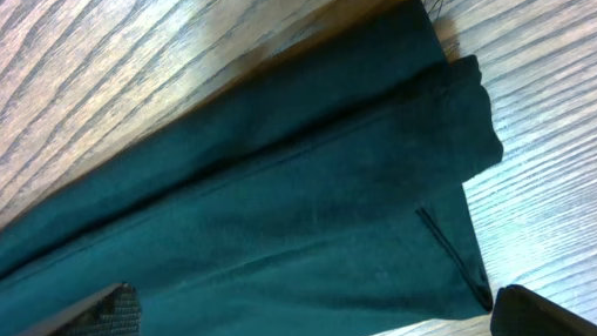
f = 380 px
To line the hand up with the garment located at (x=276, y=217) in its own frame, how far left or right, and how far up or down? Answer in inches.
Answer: 0.8 inches left / 1.4 inches down
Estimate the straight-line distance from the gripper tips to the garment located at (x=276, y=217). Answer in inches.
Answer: approx. 4.1 inches
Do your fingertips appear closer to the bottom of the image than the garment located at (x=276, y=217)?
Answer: yes
